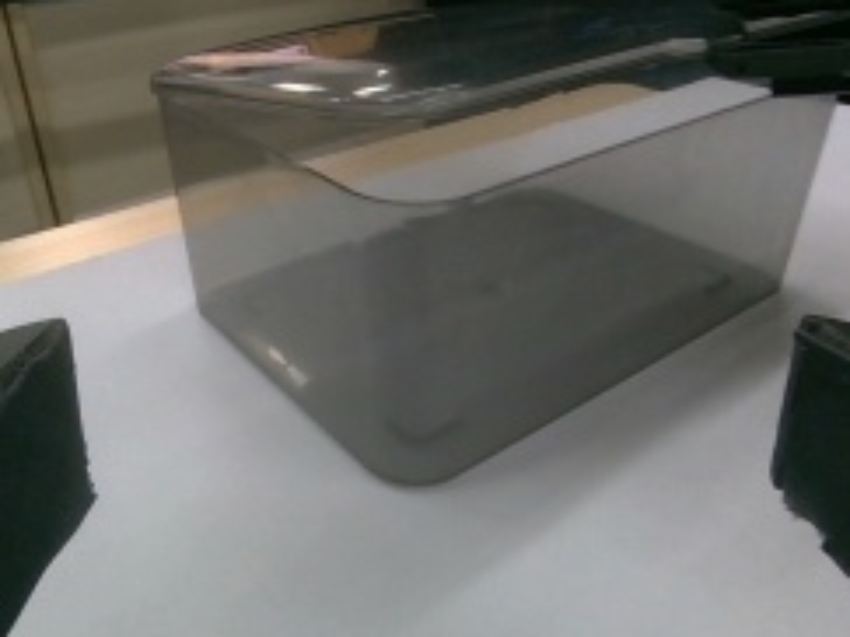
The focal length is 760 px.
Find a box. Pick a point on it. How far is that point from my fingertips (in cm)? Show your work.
Where the fingertips would meet: at (415, 352), depth ~ 11.4 cm
Box: at (491, 190), depth ~ 19.7 cm
Forward = object depth - fingertip depth = 19.7 - 11.4 = 8.3 cm
Right of the fingertips ~ 2.7 cm
Down from the fingertips ~ -3.6 cm
Total distance = sqrt(forward**2 + right**2 + down**2) = sqrt(8.3**2 + 2.7**2 + (-3.6)**2) = 9.4 cm
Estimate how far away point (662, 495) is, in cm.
23.6
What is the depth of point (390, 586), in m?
0.211
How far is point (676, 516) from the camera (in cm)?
22.8
